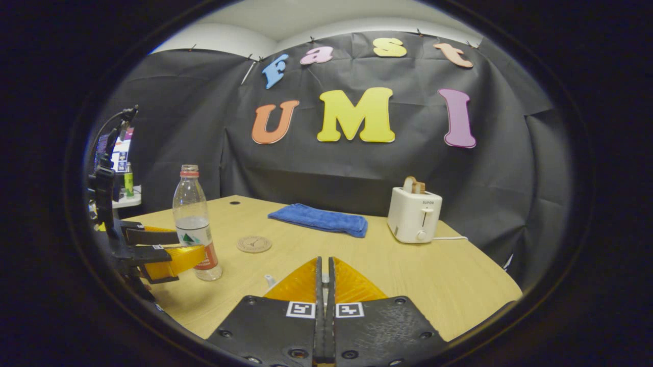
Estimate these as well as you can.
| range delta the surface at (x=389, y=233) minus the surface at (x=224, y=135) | -37.1cm |
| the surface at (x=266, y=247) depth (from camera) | 35.3cm |
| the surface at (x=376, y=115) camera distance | 60.3cm |
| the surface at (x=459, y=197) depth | 50.2cm |
